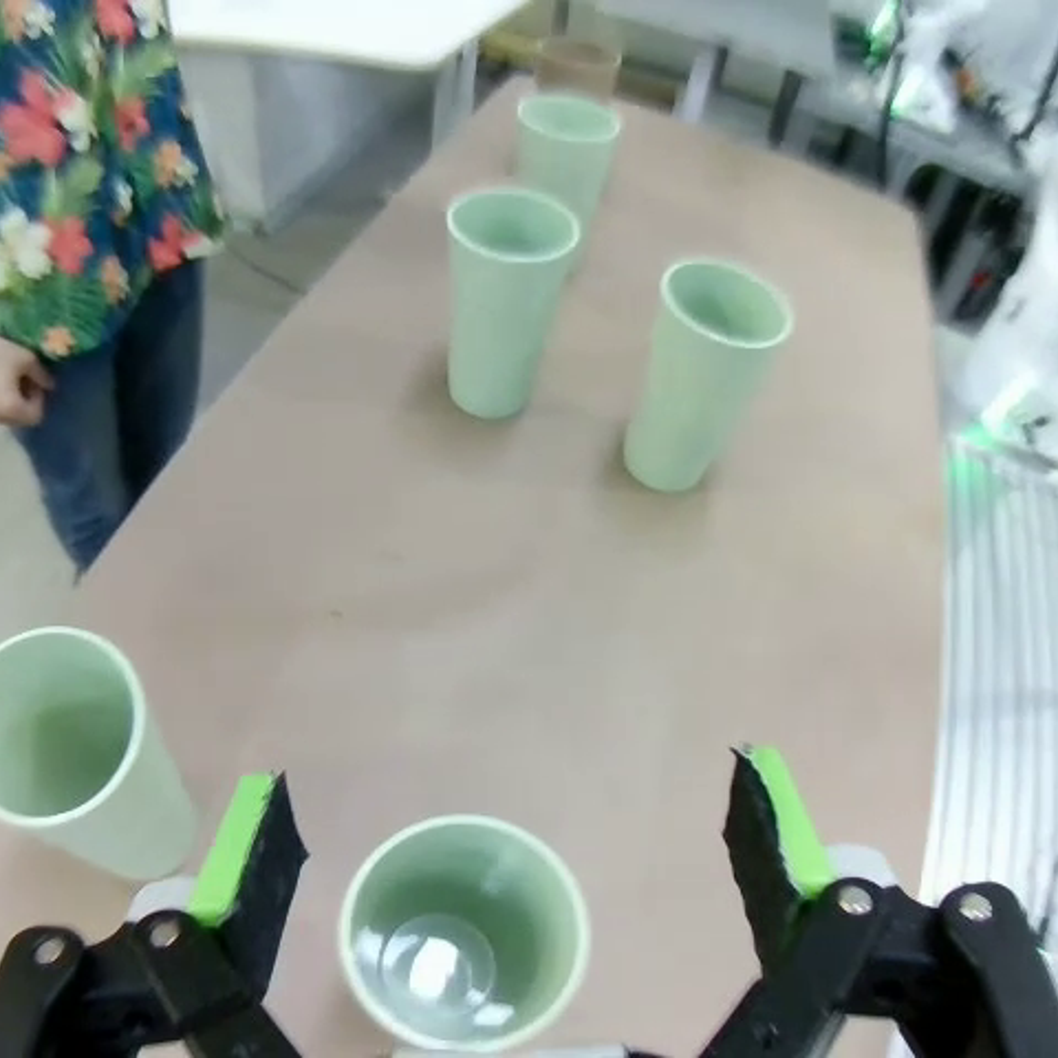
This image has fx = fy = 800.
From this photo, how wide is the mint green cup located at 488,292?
From the image, the width of the mint green cup located at 488,292 is estimated at 7.1 centimetres.

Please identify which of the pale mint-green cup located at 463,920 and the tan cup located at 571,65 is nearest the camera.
Of the pale mint-green cup located at 463,920 and the tan cup located at 571,65, the one in front from the camera's view is the pale mint-green cup.

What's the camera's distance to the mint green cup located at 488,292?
Measured from the camera, the mint green cup located at 488,292 is 51.2 centimetres away.

